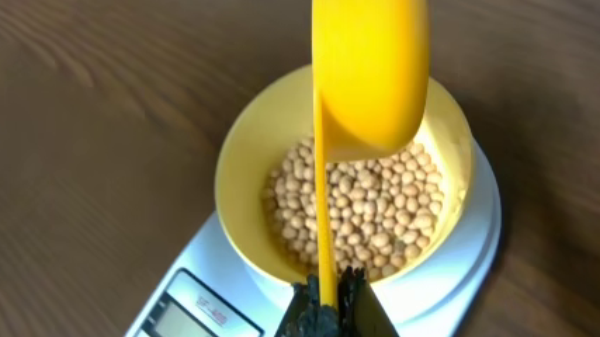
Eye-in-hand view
### Find the depth of the spot at (228, 9). Measure in m.
0.410 m

### Could you estimate how far the spot at (135, 107) is from the camera? Measure in m.
0.383 m

### Please report the distance between the lens and the spot at (266, 202). Measure in m.
0.244 m

### How far does the spot at (48, 37) lie from the point of view of this shot? Measure in m.
0.464 m

### Distance of the spot at (533, 285) from the lens? Measure in m.
0.235 m

### depth of the spot at (274, 142)
Measure in m.
0.252 m

### Estimate the distance between the camera and the spot at (233, 329). Measure in m.
0.248 m

